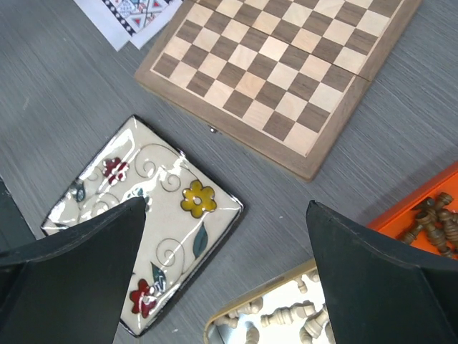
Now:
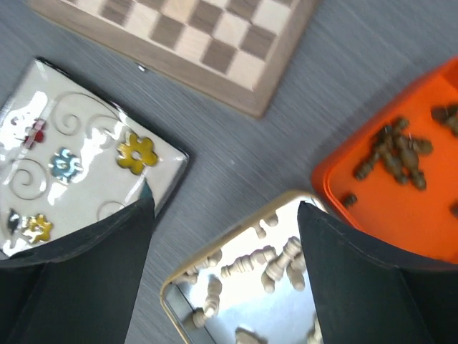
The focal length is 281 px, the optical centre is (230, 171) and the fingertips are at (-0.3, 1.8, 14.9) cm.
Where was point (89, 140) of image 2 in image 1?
[160, 183]
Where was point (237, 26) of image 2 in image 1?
[296, 104]
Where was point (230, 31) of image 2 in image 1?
[290, 107]
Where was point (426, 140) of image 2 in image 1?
out of view
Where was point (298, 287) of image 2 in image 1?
out of view
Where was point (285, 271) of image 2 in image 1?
[323, 329]
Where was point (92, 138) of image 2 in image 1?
[163, 182]
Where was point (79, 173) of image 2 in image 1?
[146, 210]
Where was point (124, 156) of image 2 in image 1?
[187, 200]
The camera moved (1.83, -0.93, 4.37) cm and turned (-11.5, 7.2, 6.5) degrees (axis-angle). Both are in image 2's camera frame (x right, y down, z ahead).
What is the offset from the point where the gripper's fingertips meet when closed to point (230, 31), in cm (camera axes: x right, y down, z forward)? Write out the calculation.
In image 1: (290, 107)
Lens distortion: small, but the parallax is too slight for a reliable depth
Estimated depth: about 28.9 cm
Right of the camera: about 0.0 cm
Down from the camera: about -14.6 cm
From the fingertips = (right, down, depth) - fingertips = (0.0, -14.6, 28.9) - (-0.3, 1.8, 14.9) = (0.3, -16.4, 14.0) cm
Would the fingertips close on that exact spot? no
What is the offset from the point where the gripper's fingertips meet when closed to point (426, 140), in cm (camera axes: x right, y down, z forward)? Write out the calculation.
In image 1: out of view, so can't triangulate
Estimated depth: about 28.9 cm
Right of the camera: about 20.4 cm
Down from the camera: about -3.2 cm
From the fingertips = (right, down, depth) - fingertips = (20.4, -3.2, 28.9) - (-0.3, 1.8, 14.9) = (20.7, -5.0, 14.0) cm
Would the fingertips close on that exact spot? no
